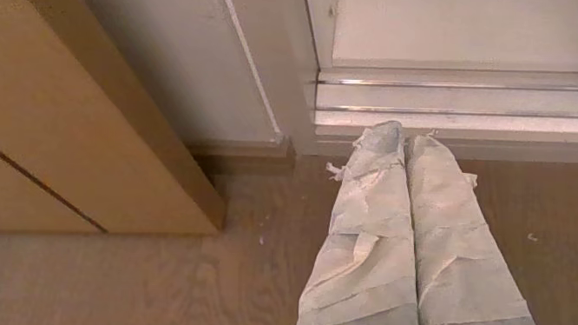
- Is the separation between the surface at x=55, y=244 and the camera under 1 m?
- yep
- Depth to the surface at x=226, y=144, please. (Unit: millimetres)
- 768 mm
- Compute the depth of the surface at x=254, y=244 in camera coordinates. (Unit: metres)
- 0.769 m
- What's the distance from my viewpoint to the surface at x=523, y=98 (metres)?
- 0.724 m
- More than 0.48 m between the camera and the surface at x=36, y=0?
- nope
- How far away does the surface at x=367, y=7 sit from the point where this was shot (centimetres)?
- 81.4 cm
